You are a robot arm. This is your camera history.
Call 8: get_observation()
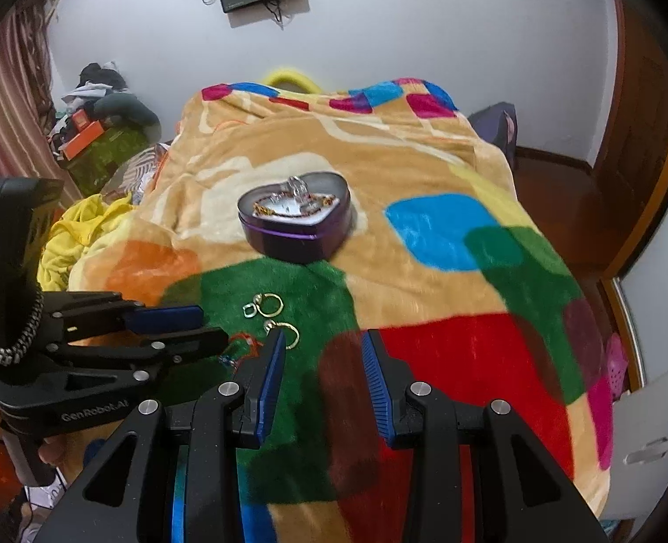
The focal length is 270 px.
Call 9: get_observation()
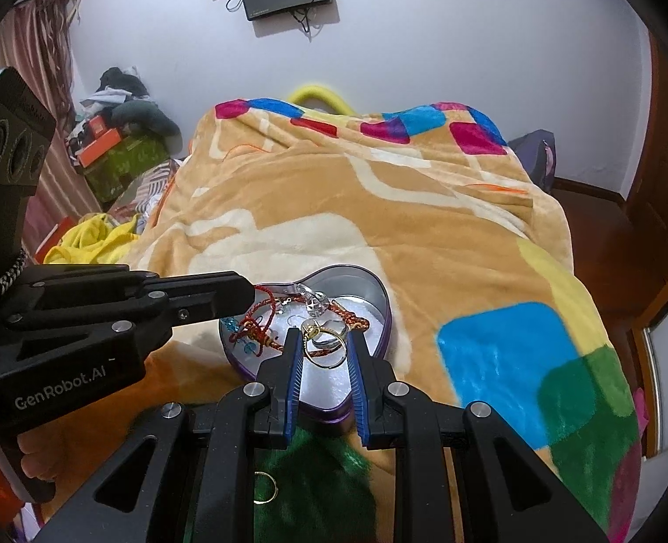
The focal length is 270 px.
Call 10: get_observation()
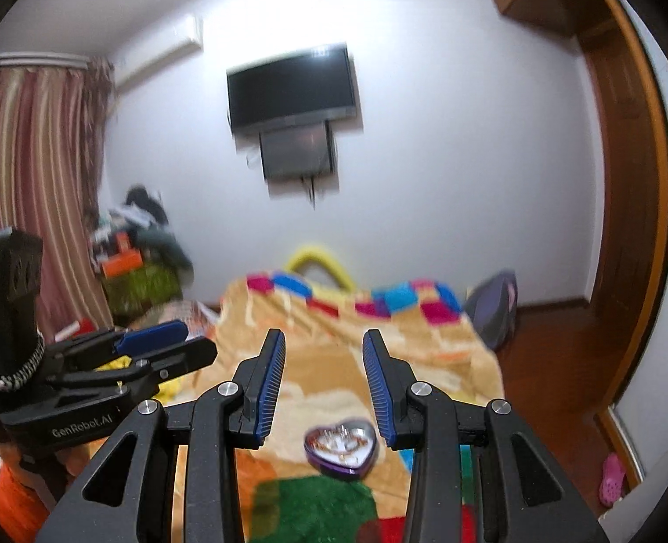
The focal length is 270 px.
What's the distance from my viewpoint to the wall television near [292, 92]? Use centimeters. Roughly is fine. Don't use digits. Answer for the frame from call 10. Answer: One hundred twenty-three centimetres
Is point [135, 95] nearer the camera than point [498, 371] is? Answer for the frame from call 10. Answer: No
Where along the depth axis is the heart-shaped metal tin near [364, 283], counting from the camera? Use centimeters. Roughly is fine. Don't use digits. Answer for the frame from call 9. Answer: Seventeen centimetres
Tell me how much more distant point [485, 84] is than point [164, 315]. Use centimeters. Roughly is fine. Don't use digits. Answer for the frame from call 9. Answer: Eighty-one centimetres
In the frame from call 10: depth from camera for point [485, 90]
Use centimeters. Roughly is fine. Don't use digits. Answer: One hundred twelve centimetres
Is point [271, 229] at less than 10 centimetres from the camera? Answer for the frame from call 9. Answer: No
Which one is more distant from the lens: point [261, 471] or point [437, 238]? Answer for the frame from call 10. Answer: Point [437, 238]
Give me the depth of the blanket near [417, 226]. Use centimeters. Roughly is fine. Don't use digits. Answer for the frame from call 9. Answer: Twenty-three centimetres
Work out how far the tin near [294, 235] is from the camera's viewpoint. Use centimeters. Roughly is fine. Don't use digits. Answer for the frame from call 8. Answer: Nineteen centimetres
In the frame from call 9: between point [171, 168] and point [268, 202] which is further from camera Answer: Point [171, 168]
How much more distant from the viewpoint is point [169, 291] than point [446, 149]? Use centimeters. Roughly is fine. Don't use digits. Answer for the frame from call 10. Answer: Thirty-seven centimetres
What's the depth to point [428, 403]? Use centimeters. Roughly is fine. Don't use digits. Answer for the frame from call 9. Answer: Seven centimetres
